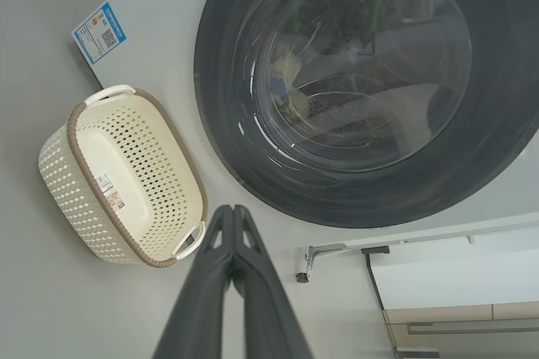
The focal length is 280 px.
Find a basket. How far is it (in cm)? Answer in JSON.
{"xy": [119, 172], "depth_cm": 59.5}
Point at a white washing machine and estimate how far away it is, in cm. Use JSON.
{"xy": [377, 94], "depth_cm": 44.7}
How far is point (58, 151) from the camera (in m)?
0.399
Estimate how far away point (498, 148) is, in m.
0.369
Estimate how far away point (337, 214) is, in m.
0.496
